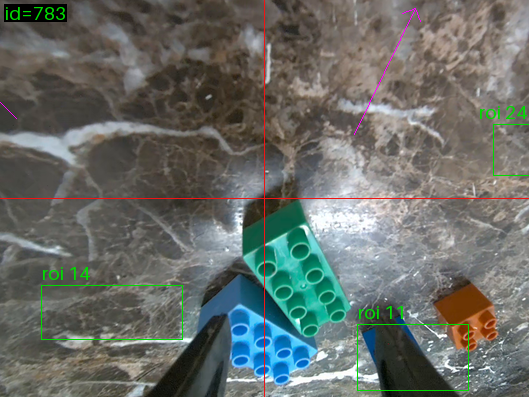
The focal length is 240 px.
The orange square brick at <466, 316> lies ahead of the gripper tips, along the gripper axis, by 5 cm.
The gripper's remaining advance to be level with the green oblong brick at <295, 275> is 2 cm.
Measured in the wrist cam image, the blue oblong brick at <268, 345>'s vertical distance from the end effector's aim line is 3 cm down.
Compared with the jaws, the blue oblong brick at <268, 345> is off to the left.
